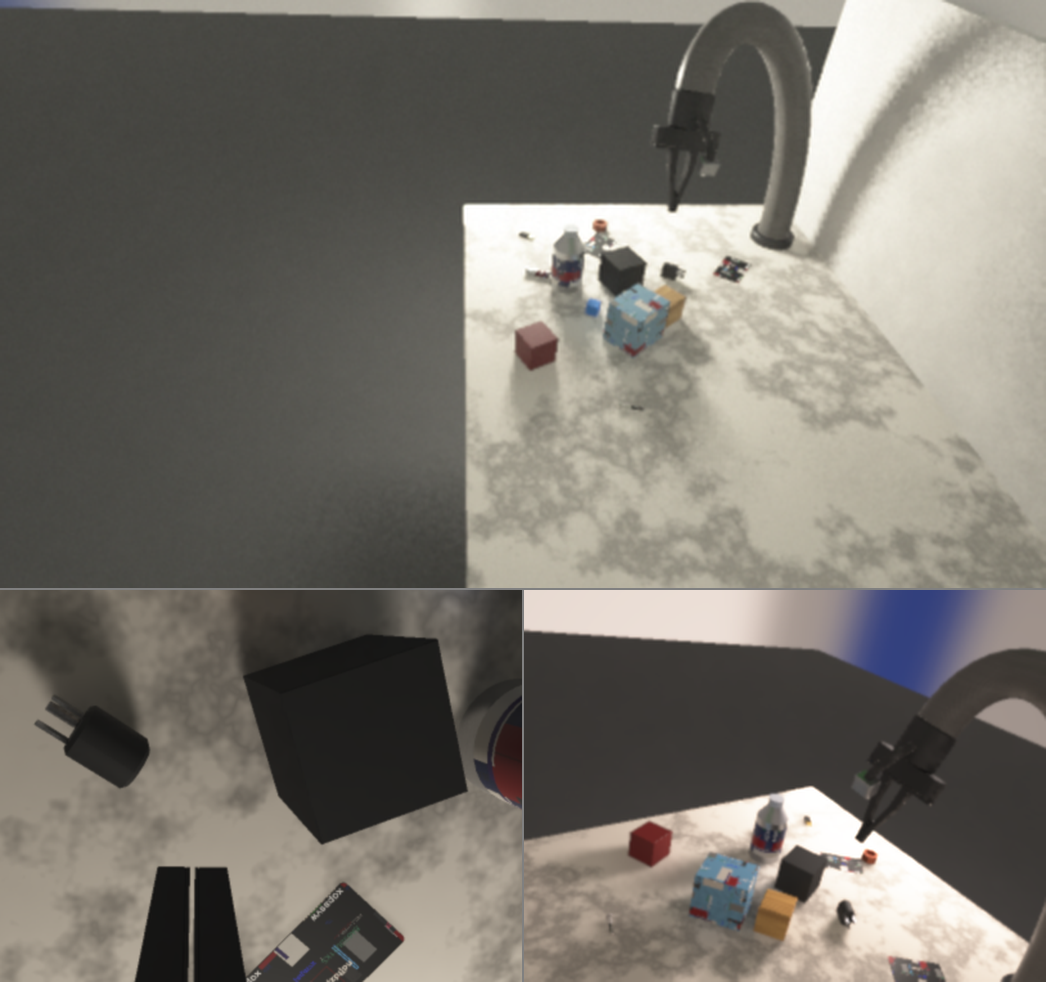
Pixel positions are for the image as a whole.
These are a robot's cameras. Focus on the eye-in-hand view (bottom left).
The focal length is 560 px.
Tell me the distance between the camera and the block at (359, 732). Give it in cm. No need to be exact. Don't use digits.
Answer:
Twenty-one centimetres
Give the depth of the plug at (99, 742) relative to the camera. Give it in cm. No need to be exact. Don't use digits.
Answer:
Twenty-two centimetres
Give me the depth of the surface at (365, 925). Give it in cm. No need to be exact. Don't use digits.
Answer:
Thirty-one centimetres
